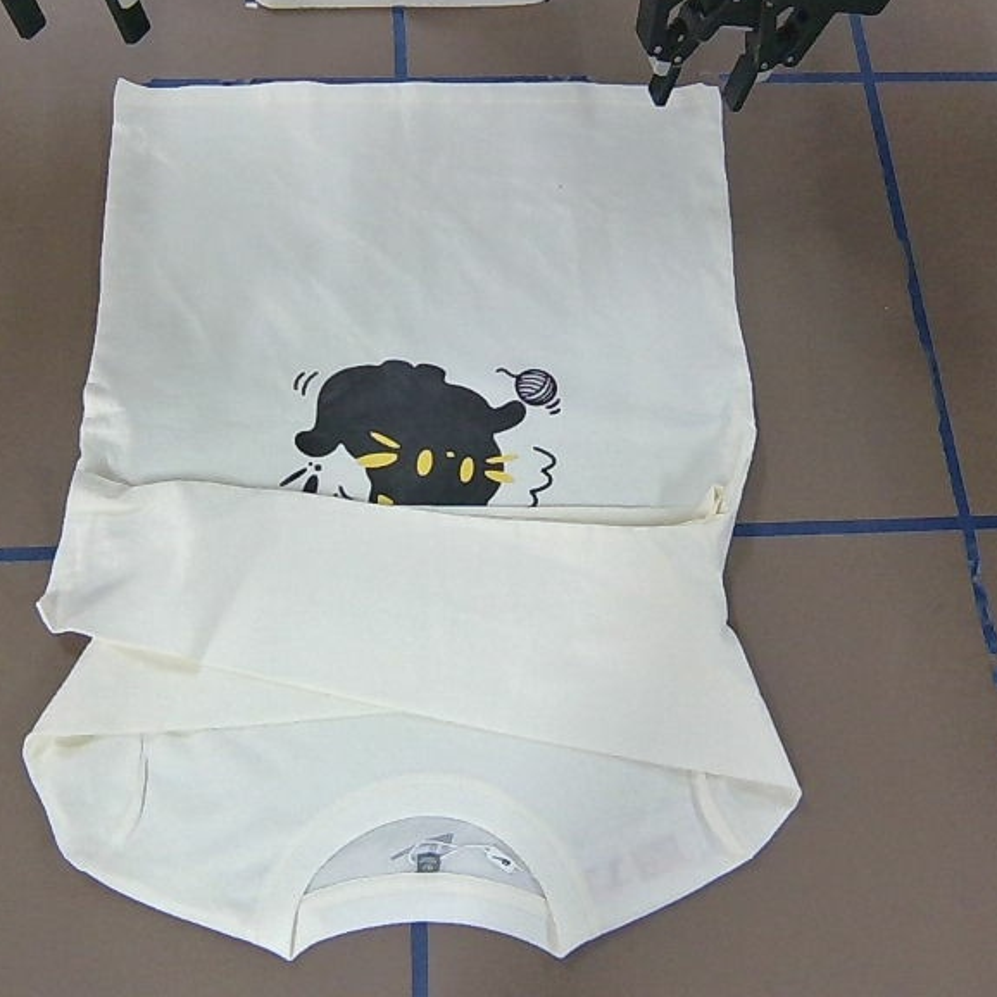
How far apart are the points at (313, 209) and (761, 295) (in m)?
0.36
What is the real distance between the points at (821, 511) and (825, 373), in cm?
11.4
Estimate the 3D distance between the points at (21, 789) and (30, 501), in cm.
19.5
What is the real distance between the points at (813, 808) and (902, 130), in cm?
56.2
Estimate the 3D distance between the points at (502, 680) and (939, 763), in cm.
29.3
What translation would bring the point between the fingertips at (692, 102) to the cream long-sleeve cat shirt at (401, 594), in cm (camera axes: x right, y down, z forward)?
-21.0, 35.1, -6.6
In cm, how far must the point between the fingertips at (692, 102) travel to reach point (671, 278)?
13.7
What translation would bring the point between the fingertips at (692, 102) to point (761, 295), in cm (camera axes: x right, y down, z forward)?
6.3, 13.9, 5.1
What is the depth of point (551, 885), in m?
0.74
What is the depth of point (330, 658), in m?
0.79
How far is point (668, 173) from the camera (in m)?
0.97
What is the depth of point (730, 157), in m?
0.98
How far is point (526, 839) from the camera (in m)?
0.75
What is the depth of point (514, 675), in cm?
79.1
